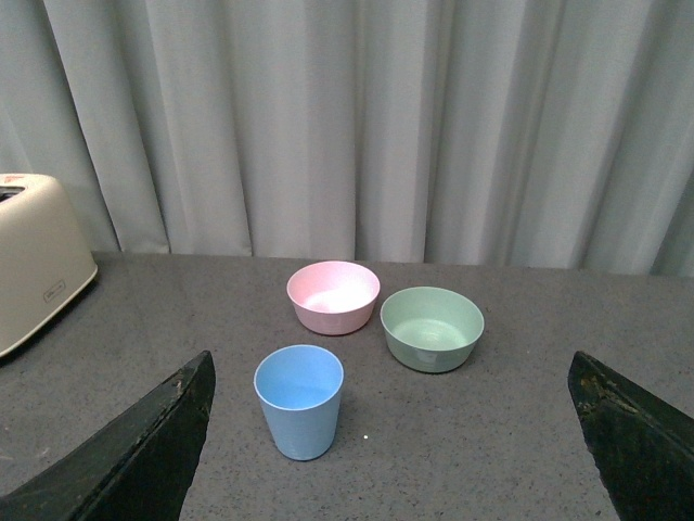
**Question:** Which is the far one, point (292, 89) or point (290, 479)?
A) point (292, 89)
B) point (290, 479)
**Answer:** A

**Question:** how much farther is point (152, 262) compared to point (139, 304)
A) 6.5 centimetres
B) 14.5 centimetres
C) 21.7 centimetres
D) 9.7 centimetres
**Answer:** D

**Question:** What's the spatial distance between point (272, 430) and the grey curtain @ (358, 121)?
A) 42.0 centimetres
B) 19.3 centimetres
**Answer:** A

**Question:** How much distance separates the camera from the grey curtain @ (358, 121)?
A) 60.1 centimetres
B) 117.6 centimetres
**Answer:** A

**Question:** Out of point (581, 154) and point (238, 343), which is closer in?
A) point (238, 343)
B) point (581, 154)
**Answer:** A

